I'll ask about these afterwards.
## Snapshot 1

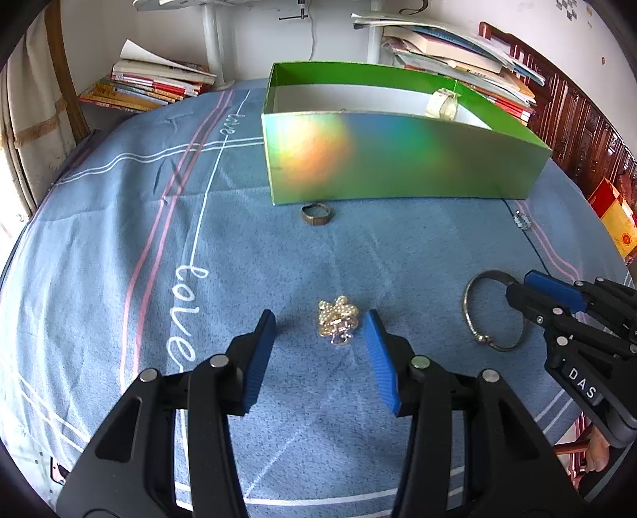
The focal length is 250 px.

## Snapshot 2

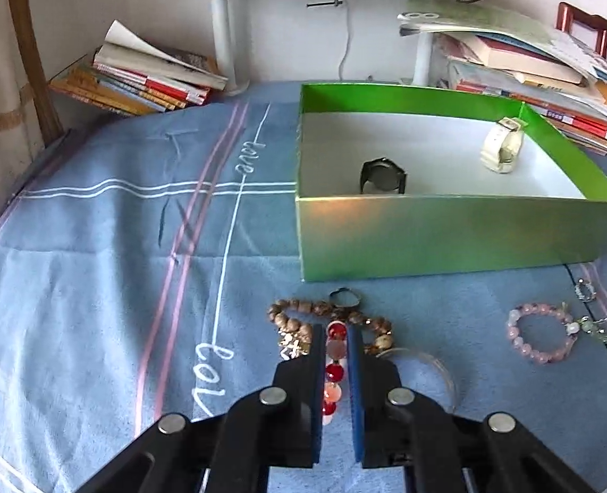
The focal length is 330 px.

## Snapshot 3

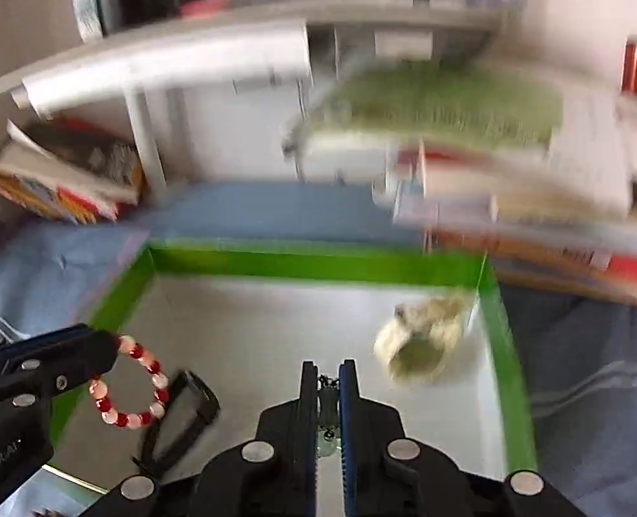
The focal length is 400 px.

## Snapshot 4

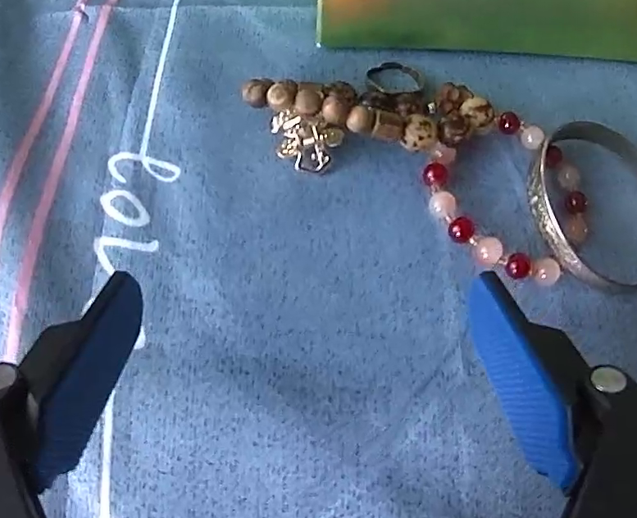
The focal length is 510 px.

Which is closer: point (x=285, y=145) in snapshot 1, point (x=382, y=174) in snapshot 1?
point (x=285, y=145) in snapshot 1
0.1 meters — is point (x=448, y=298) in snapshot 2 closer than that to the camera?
No.
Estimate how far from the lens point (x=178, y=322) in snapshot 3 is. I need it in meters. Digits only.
0.332
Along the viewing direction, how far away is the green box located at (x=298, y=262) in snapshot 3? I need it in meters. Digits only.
0.294
